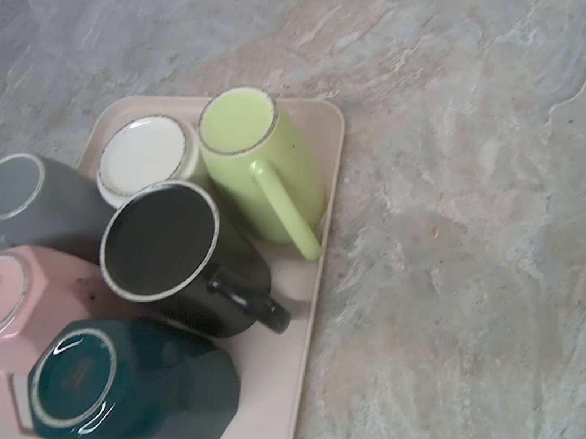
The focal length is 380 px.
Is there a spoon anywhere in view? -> No, there is no spoon in view.
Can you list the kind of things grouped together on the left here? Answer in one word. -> Mugs
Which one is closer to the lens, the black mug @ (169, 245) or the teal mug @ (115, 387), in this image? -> The teal mug
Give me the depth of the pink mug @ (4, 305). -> 0.253 m
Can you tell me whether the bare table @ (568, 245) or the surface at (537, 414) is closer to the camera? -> The surface at (537, 414)
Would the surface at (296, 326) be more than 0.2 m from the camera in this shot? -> Yes
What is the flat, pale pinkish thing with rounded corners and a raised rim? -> A serving tray
